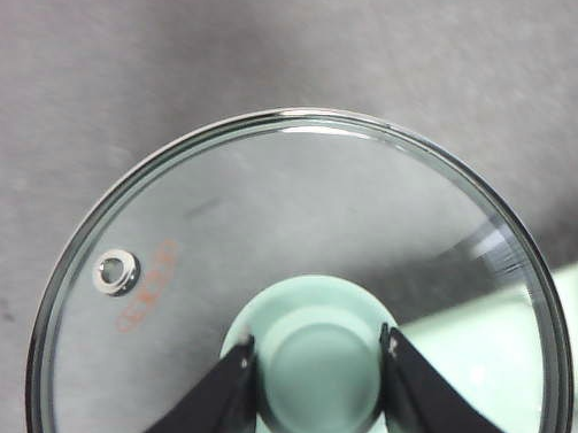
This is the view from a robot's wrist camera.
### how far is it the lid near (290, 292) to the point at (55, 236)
about 29 centimeters

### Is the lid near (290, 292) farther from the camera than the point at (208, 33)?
no

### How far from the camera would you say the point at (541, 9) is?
about 40 centimeters

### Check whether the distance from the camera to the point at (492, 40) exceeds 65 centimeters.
no

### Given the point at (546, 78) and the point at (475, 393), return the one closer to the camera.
the point at (475, 393)

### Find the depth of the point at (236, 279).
about 34 centimeters

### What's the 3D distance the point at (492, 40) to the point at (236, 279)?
about 26 centimeters

